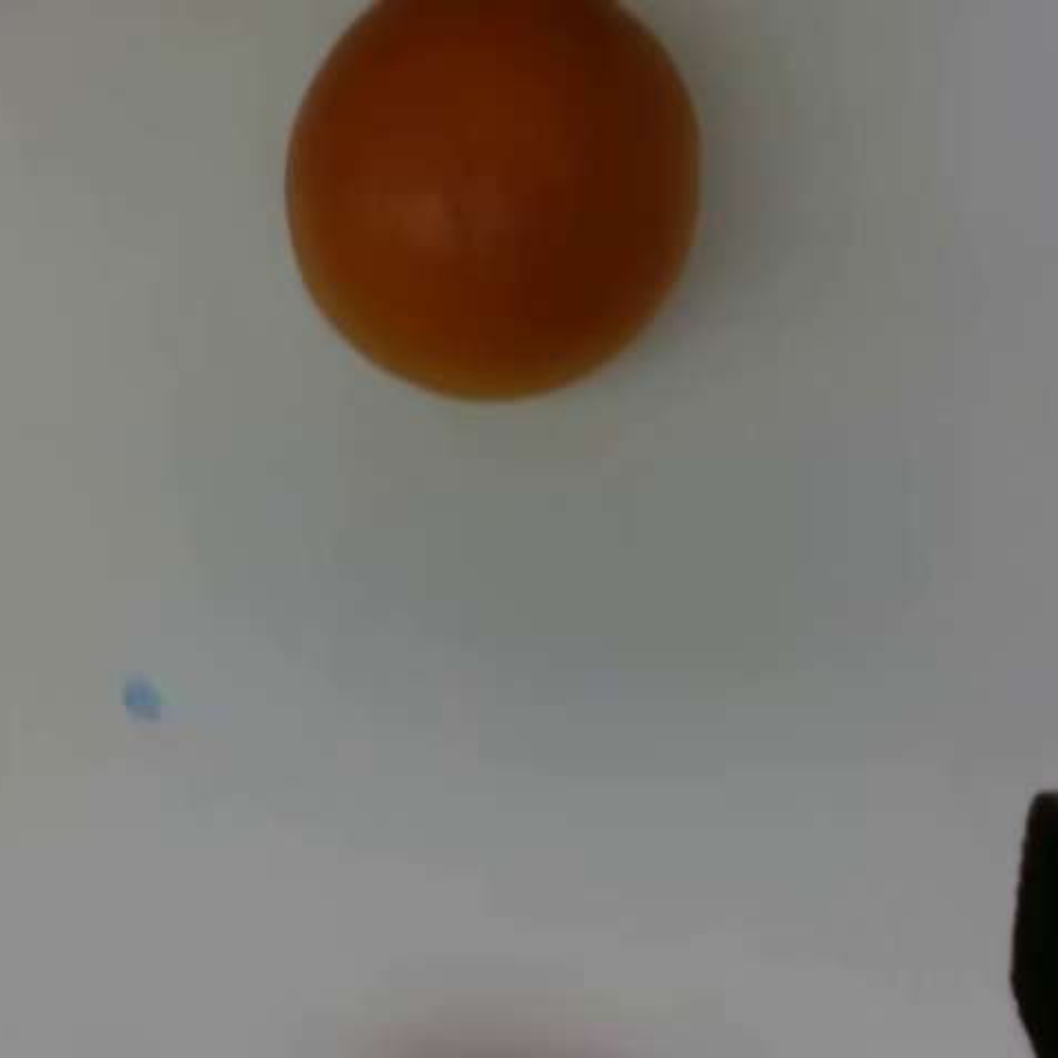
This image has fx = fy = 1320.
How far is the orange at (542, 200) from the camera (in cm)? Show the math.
Actual size ≈ 6.5 cm
Opposite edges: (285, 200), (697, 200)
Size in the image = 697 - 285 = 412 px
Distance from the camera = focal length × actual size / size in the image = 1320 × 6.5 / 412 = 20.8 cm
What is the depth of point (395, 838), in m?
0.255
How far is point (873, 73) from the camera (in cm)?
24.0
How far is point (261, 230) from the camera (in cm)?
24.9
